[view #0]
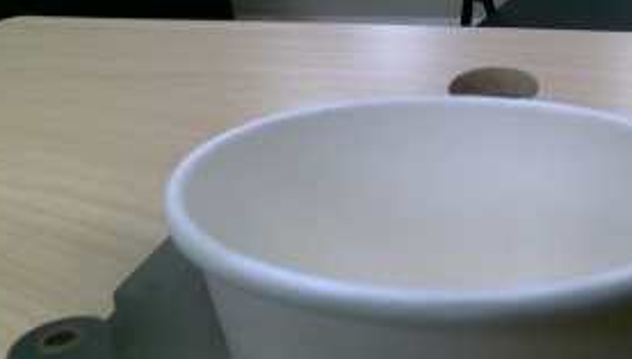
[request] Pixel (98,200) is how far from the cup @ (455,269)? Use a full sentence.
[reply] Taking depth into account, the cup @ (455,269) and pixel (98,200) are 209 millimeters apart.
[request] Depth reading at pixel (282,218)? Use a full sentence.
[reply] The depth of pixel (282,218) is 92 millimeters.
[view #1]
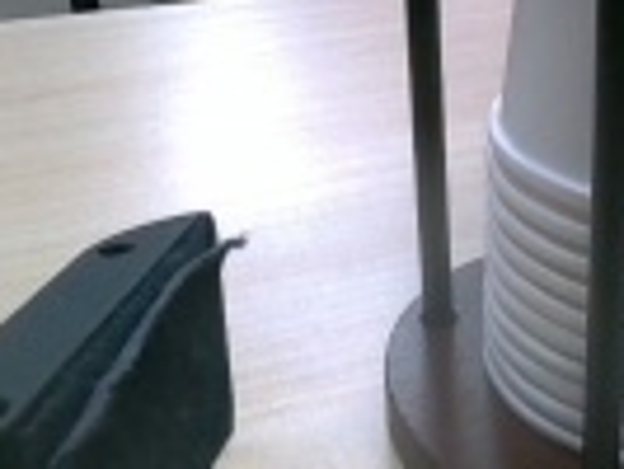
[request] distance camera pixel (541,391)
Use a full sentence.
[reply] By my estimate, pixel (541,391) is 186 millimeters from the camera.
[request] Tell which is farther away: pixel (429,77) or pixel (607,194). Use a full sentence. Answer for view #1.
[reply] Between pixel (607,194) and pixel (429,77), the one that lies farther from the camera is pixel (429,77).
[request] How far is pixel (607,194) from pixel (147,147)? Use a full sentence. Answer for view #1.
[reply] The Euclidean distance from pixel (607,194) to pixel (147,147) measures 231 millimeters.
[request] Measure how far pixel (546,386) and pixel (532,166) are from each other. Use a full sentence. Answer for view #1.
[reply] A straight line from pixel (546,386) to pixel (532,166) would be 43 millimeters long.
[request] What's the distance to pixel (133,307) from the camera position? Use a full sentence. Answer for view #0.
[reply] The image puts pixel (133,307) at a depth of 69 millimeters.
